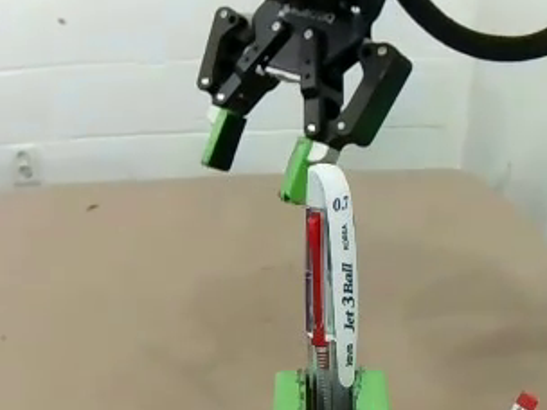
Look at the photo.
- Judging by depth only, is the pen at 328,335 nearer to the viewer than the spot at pixel 466,304?
- yes
- depth of the spot at pixel 63,72
Report lengths in feet. No need to be exact.
- 5 feet
- what is distance of the spot at pixel 6,83 to the camera
Report lengths in feet. No need to be exact.
- 5 feet
- Between the spot at pixel 281,326 and the spot at pixel 135,141, how much farther out is the latter in feet? No need to be exact.
- 4 feet
- Depth of the spot at pixel 290,112 from the viewer in feet? No need to be exact.
- 5 feet
- camera to the spot at pixel 493,96 distance pls
Report lengths in feet. No need to be exact.
- 5 feet
